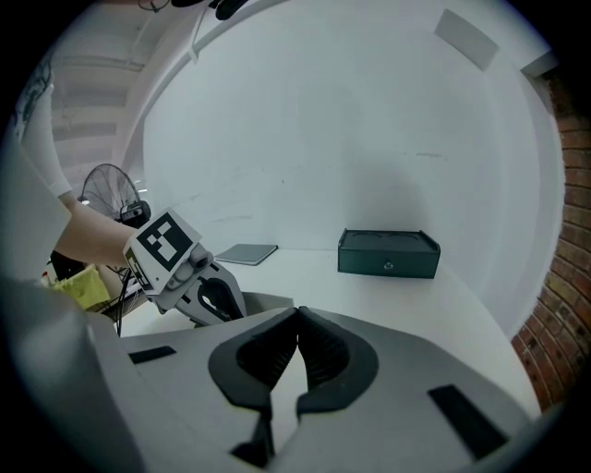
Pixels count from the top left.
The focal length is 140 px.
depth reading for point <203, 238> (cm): 78.7
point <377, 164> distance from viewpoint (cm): 36.7
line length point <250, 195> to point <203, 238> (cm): 48.9
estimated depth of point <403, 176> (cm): 34.8
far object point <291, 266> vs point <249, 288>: point <291, 266>
